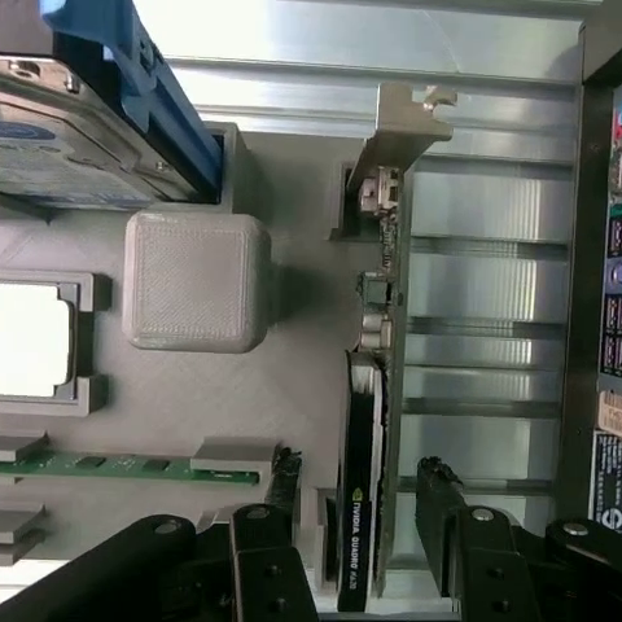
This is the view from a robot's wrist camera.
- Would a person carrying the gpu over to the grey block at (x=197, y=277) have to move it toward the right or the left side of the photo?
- Left.
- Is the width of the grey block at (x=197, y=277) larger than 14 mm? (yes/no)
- Yes.
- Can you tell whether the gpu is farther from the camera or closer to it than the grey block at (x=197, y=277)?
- Farther.
